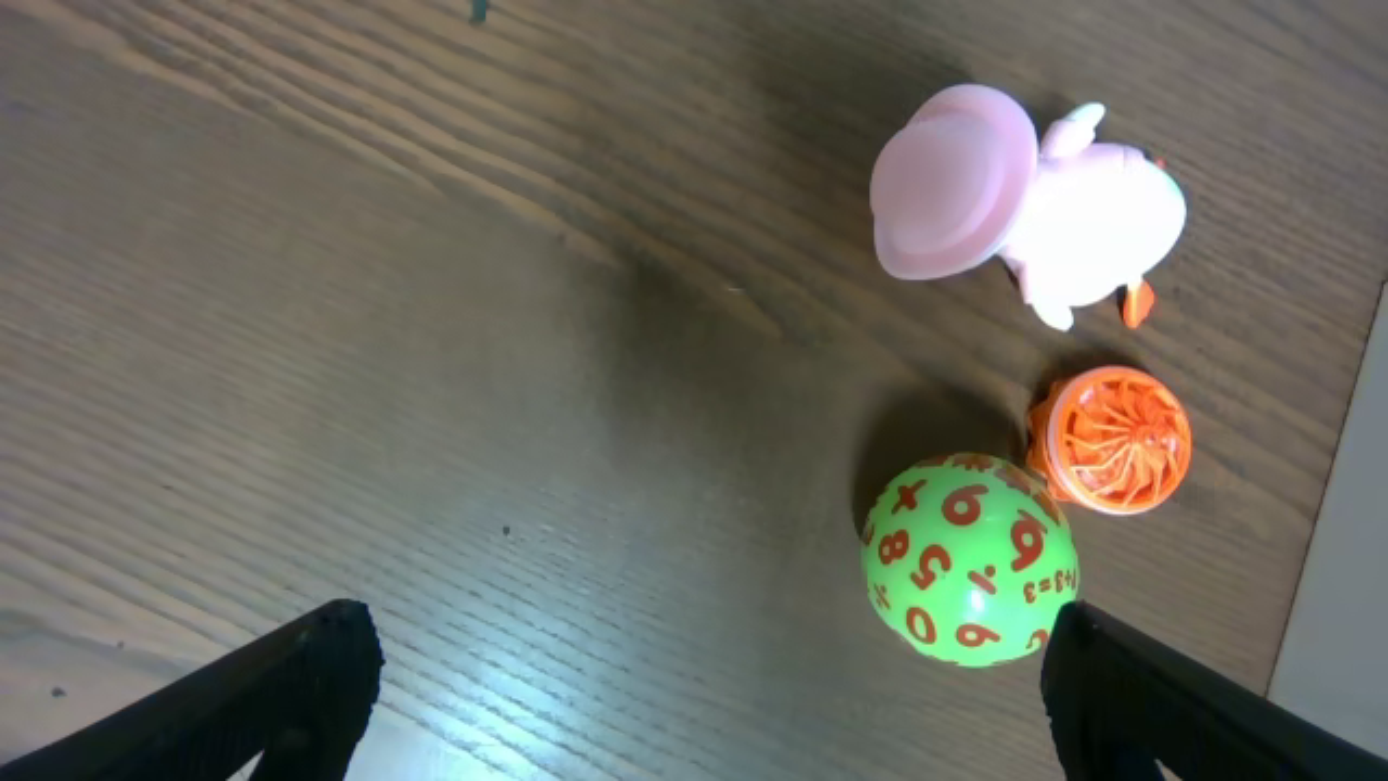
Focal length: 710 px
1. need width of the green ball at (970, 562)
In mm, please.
60 mm
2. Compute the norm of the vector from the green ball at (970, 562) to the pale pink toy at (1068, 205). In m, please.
0.127 m
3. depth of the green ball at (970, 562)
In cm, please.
19.8 cm
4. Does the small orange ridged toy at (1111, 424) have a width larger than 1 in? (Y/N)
Y
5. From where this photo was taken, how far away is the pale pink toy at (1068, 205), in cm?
23.6 cm
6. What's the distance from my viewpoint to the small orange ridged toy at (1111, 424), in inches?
9.6 in
